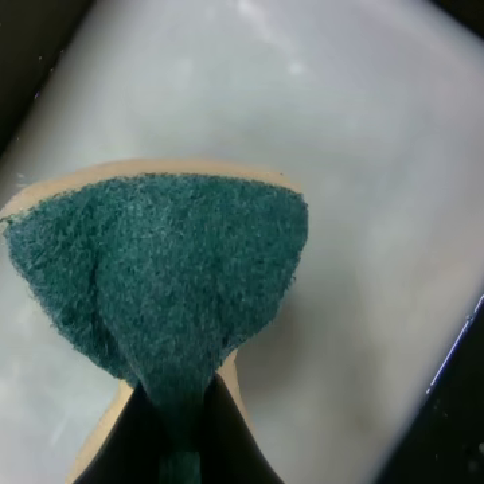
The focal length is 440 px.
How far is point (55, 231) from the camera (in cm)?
7.7
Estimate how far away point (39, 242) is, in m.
0.077
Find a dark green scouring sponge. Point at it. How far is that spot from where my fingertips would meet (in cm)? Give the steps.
Where the fingertips would meet: at (179, 397), depth ≈ 9.5 cm
Dark green scouring sponge: at (153, 244), depth ≈ 7.8 cm
Ahead = object depth - fingertip depth = 7.8 - 9.5 = -1.7 cm
Right of the fingertips ≈ -0.4 cm
Down from the fingertips ≈ -3.4 cm
Straight-line distance = sqrt(ahead^2 + right^2 + down^2) = sqrt((-1.7)^2 + (-0.4)^2 + (-3.4)^2) = 3.8 cm
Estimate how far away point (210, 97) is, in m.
0.148
